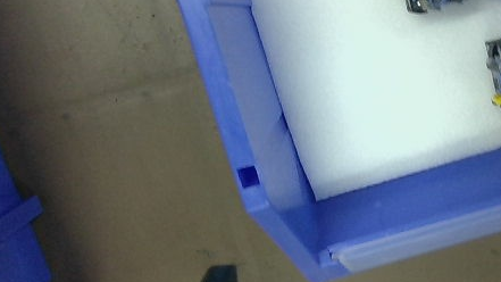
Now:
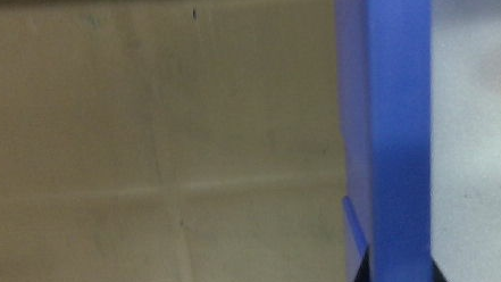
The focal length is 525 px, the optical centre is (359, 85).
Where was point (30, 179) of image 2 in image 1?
out of view
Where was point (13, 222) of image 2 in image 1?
out of view
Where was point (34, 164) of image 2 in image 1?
out of view
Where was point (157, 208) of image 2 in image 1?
out of view
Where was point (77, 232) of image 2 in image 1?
out of view
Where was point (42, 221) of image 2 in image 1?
out of view
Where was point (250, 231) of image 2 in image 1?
out of view
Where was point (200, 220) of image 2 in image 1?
out of view
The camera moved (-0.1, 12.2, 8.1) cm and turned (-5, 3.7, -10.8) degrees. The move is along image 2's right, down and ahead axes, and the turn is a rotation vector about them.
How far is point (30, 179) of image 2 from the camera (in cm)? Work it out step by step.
Same point in image 1: out of view, so can't triangulate
Depth ~ 33.1 cm
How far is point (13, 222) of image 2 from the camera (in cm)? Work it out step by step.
Same point in image 1: out of view, so can't triangulate
Depth ~ 33.9 cm
